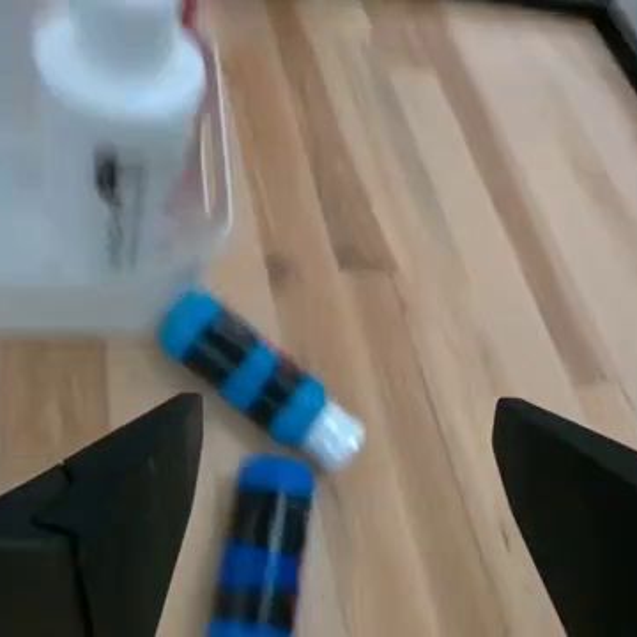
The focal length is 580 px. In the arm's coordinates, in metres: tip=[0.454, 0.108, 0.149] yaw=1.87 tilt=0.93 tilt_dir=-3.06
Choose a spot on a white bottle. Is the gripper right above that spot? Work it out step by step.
White bottle: pixel (121, 64)
Going straight down, the gripper lands at: (225, 544)
Gap right in the image: about -0.057 m
Gap up in the image: about 0.102 m
Image right, in the arm's axes = (cos(yaw), sin(yaw)) = (cos(1.87), sin(1.87)) = (-0.295, 0.956)
Image up, in the arm's axes = (-sin(yaw), cos(yaw)) = (-0.956, -0.295)
Move = gap right * image right + gap up * image up = -0.057 * (-0.295, 0.956) + 0.102 * (-0.956, -0.295) = (-0.081, -0.085) m
Target = tip + move = (0.454, 0.108) + (-0.081, -0.085) = (0.373, 0.023) m
Length of the move = sqrt((-0.081)^2 + (-0.085)^2) = 0.117 m
Lined up (within 0.02 m)? 0.117 >= 0.02, so no
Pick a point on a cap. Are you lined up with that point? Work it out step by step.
Cap: pixel (337, 434)
Going straight down, the gripper lands at: (225, 544)
Gap right in the image: about 0.046 m
Gap up in the image: about 0.048 m
Image right, in the arm's axes = (cos(yaw), sin(yaw)) = (cos(1.87), sin(1.87)) = (-0.295, 0.956)
Image up, in the arm's axes = (-sin(yaw), cos(yaw)) = (-0.956, -0.295)
Move = gap right * image right + gap up * image up = 0.046 * (-0.295, 0.956) + 0.048 * (-0.956, -0.295) = (-0.059, 0.030) m
Target = tip + move = (0.454, 0.108) + (-0.059, 0.030) = (0.395, 0.138) m
Length of the move = sqrt((-0.059)^2 + 0.030^2) = 0.066 m
Lined up (within 0.02 m)? 0.066 >= 0.02, so no
